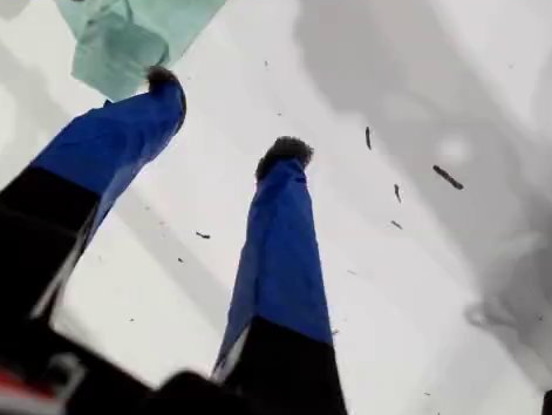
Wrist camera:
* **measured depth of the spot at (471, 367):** 29 centimeters
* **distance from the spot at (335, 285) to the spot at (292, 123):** 9 centimeters
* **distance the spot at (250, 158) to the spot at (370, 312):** 11 centimeters
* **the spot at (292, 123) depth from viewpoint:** 29 centimeters
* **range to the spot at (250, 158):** 32 centimeters
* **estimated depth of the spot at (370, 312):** 31 centimeters
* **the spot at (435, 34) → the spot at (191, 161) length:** 16 centimeters
